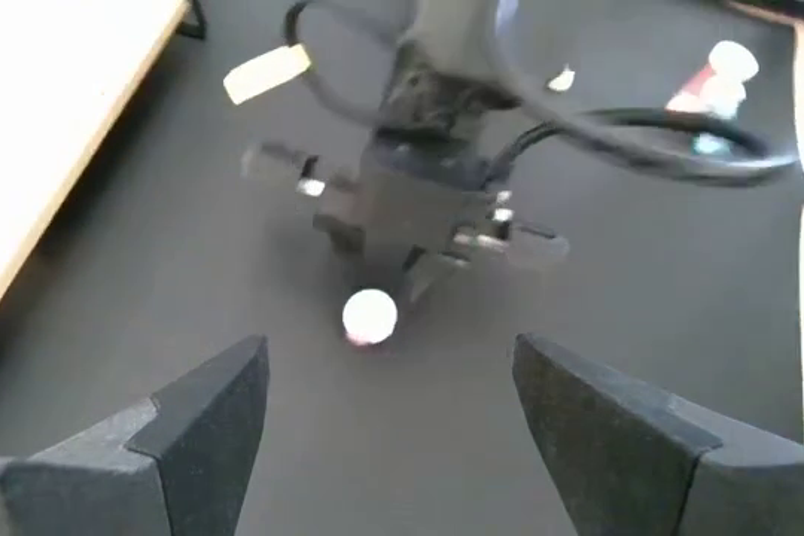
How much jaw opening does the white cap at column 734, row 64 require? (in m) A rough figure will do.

0.03 m

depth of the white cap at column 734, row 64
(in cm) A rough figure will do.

Roughly 35 cm from the viewpoint.

